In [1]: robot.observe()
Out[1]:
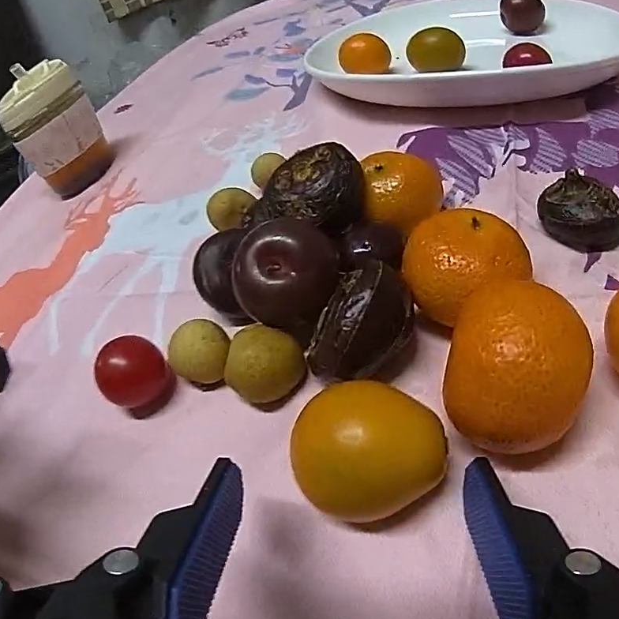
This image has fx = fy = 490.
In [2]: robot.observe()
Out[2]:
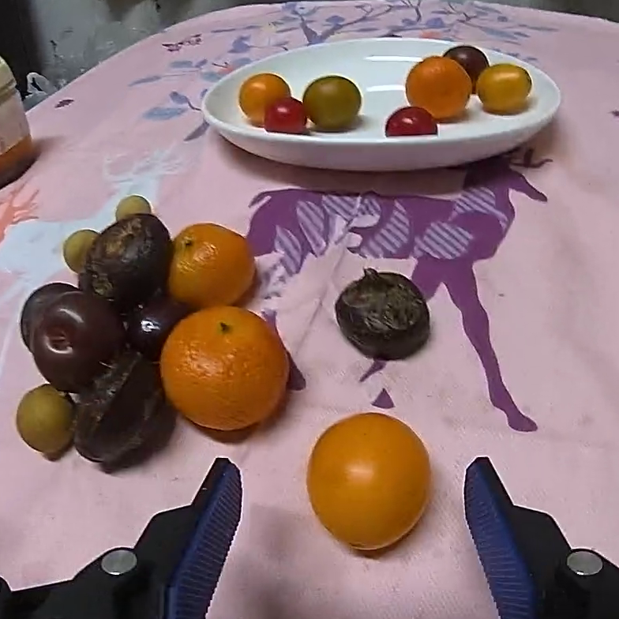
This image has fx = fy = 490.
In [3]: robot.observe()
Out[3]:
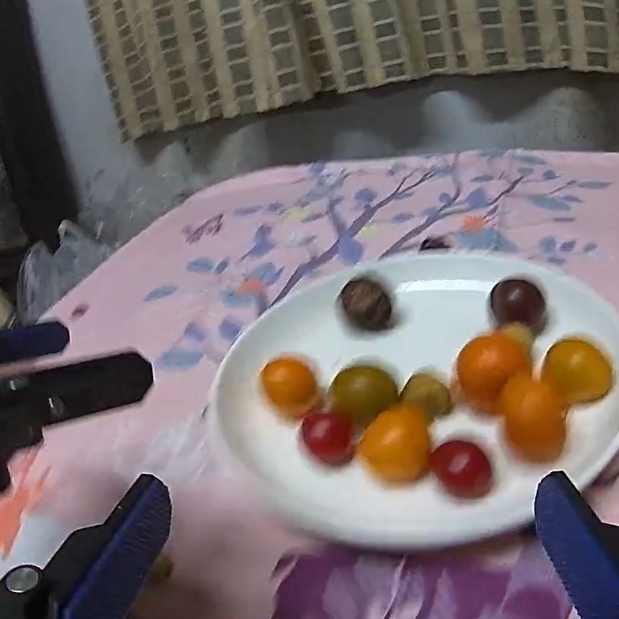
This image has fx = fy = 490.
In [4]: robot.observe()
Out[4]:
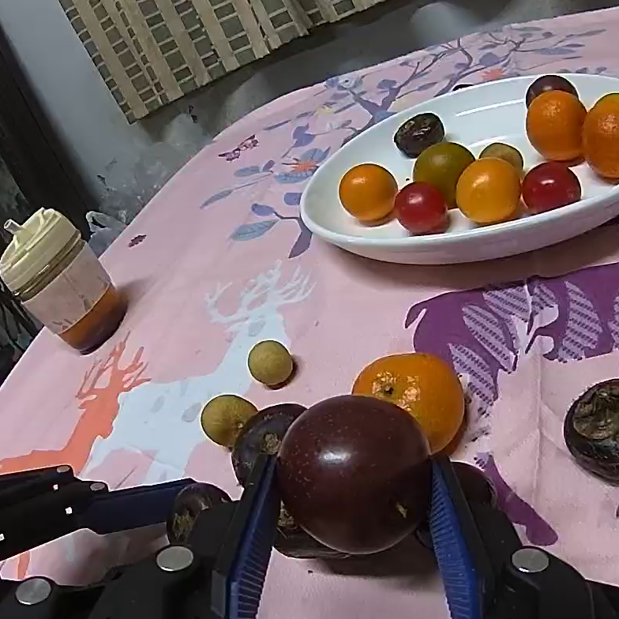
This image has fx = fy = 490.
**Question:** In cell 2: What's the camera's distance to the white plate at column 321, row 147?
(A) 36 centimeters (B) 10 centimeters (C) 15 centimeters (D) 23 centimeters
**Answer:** (D)

